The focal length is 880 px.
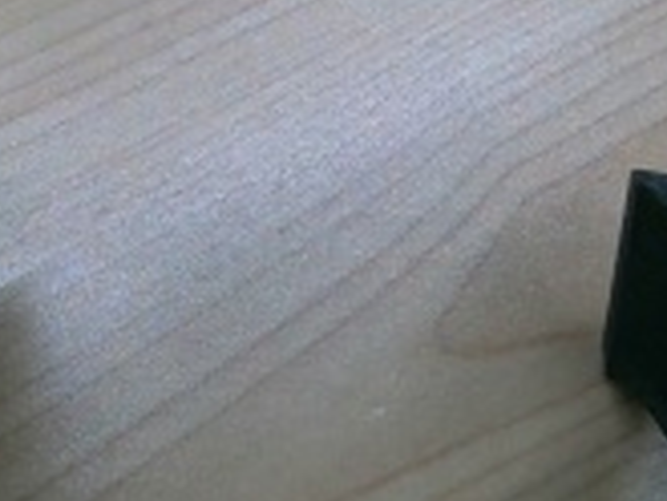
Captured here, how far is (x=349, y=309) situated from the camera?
0.109 metres

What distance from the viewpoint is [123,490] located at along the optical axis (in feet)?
0.316

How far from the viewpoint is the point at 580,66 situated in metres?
0.128

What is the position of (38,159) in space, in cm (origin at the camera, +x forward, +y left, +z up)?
(11.1, 3.9, 1.2)

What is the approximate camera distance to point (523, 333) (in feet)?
0.362

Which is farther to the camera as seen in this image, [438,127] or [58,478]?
[438,127]

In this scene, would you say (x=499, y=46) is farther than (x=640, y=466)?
Yes

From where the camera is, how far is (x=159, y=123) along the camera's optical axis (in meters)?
0.116

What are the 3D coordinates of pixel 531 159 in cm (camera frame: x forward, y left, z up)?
(12.0, -2.6, 1.2)

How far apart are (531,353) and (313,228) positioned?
30 millimetres

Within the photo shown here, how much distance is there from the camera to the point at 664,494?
0.105 m

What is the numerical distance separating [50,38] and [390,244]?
0.182 ft

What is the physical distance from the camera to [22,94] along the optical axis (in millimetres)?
114

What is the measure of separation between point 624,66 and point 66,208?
80 millimetres

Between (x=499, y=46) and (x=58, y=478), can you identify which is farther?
(x=499, y=46)

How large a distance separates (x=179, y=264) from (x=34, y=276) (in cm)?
1.8

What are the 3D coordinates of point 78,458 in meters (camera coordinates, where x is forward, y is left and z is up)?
(0.097, 0.028, -0.023)

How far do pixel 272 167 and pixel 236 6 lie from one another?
27mm

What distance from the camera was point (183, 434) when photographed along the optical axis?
10.0 cm

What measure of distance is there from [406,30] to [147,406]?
64 mm

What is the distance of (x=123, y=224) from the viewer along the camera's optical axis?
0.357ft
